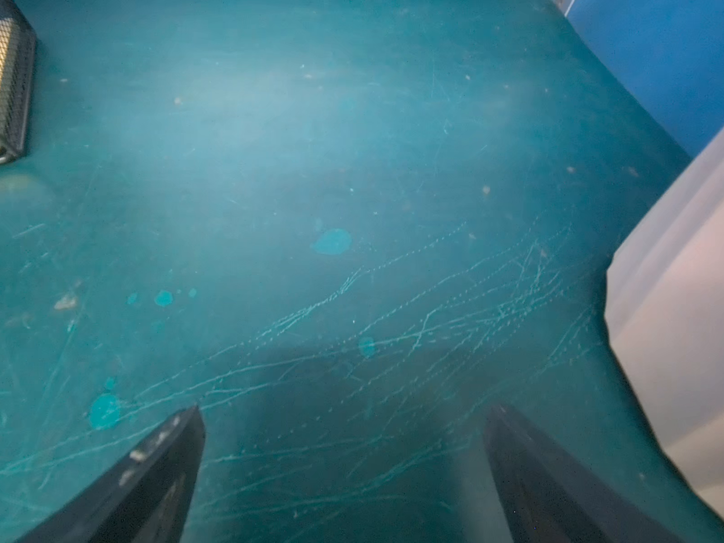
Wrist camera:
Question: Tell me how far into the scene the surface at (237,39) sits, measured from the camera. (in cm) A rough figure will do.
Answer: 26 cm

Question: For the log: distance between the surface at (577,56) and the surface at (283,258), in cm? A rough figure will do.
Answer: 32 cm

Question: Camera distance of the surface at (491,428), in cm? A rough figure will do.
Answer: 10 cm

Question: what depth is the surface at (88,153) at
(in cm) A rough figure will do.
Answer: 18 cm

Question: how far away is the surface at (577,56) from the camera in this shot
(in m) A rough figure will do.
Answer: 0.29 m

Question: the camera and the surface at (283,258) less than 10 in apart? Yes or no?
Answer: yes

